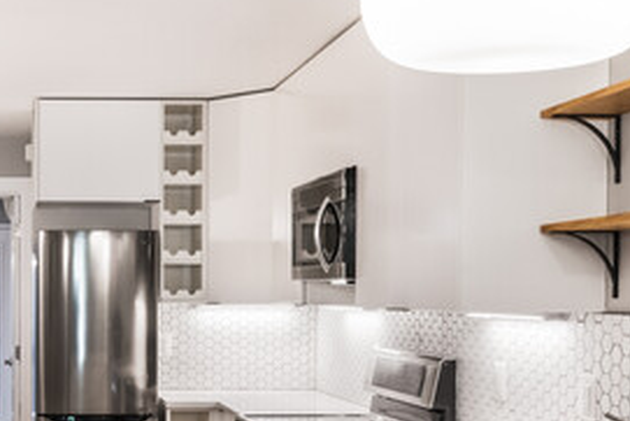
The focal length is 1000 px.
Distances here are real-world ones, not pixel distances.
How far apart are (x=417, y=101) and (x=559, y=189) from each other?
603 millimetres

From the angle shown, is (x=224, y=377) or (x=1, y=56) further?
(x=224, y=377)

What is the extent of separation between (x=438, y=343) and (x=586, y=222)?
1.36 meters

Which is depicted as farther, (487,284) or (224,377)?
(224,377)

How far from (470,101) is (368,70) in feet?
2.70

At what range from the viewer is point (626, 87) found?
2191 mm

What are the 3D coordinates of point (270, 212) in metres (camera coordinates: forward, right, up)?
(4.86, -0.22, -0.02)

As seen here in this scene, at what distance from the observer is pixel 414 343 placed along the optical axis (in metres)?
3.85

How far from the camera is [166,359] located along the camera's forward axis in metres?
5.04

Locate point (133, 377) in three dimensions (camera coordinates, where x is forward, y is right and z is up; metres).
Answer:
(4.49, -0.83, -0.77)

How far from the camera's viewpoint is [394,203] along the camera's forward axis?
3.26 metres

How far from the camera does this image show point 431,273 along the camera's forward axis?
9.62 feet

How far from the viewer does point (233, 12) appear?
353cm

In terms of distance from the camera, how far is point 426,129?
9.84ft

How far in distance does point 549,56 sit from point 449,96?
58.1 inches

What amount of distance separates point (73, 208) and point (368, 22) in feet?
12.2

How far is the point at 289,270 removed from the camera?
449 centimetres

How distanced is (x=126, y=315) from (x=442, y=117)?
7.12ft

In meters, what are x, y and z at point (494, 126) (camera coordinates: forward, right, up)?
(2.74, 0.47, 0.22)

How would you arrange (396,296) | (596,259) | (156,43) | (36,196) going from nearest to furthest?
(596,259)
(396,296)
(156,43)
(36,196)

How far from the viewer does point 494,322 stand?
10.5 ft

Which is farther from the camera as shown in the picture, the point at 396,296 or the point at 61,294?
the point at 61,294

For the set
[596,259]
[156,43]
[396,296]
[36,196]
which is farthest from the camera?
[36,196]
